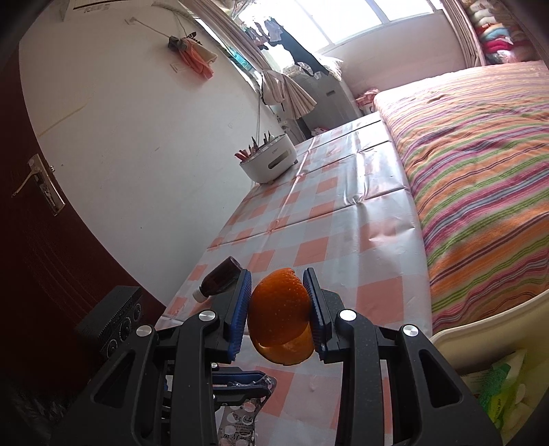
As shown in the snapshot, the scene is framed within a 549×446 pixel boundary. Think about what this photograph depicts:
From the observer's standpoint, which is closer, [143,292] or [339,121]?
[143,292]

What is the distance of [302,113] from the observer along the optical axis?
5.296ft

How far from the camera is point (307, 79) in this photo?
5.352ft

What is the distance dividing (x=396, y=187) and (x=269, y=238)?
0.283 meters

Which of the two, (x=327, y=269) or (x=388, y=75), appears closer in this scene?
(x=327, y=269)

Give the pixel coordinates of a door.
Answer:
[41,240]

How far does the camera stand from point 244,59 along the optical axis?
135.8 cm

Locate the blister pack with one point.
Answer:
[240, 412]

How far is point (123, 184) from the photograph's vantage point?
637mm

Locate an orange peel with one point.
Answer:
(280, 314)

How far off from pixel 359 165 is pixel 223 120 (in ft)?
3.165

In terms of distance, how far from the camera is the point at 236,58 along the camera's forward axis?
51.28 inches

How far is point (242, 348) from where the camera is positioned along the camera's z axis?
0.847ft

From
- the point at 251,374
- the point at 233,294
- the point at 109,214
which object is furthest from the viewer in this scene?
the point at 109,214

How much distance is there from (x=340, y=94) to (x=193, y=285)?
2.035m

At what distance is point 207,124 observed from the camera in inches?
40.35

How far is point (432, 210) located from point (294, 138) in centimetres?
170.9

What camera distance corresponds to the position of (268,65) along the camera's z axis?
1387mm

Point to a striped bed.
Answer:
(480,192)

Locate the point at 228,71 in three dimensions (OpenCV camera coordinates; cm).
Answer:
(-36.1, -115.7, 125.8)

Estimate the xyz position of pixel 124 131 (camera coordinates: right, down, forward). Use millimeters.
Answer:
(-632, -390, 652)
